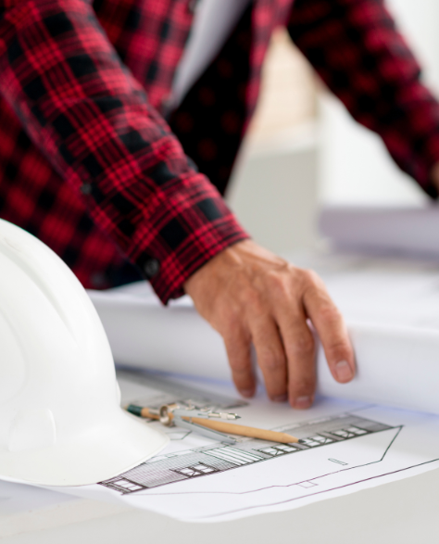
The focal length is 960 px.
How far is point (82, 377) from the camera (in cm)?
74.3
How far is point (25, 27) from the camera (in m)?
0.976
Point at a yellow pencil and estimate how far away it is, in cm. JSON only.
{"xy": [221, 426], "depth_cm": 79.4}
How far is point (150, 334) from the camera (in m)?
0.947
